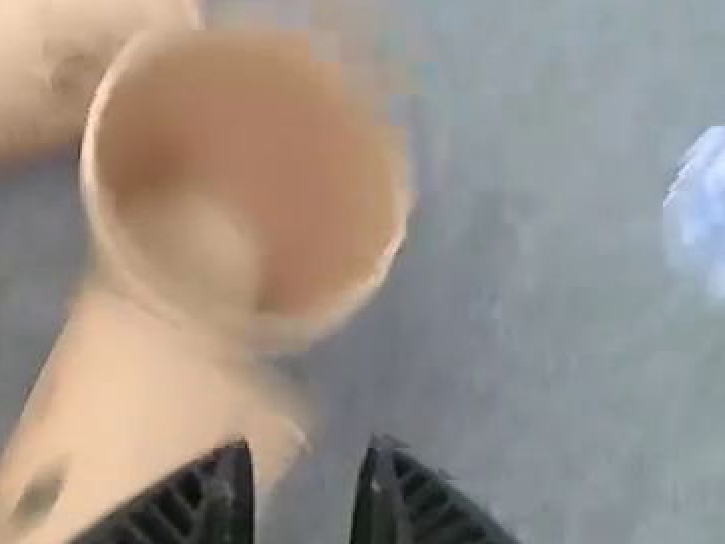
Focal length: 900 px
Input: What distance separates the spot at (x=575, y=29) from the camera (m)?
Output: 0.368 m.
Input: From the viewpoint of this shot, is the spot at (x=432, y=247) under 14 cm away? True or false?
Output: False.
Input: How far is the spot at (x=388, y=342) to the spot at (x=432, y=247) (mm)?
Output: 39 mm.
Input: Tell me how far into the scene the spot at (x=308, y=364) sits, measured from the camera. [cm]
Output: 28.8 cm.
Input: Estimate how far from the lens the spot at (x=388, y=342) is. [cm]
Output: 30.1 cm.
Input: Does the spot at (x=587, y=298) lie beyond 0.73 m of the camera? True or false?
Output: False.
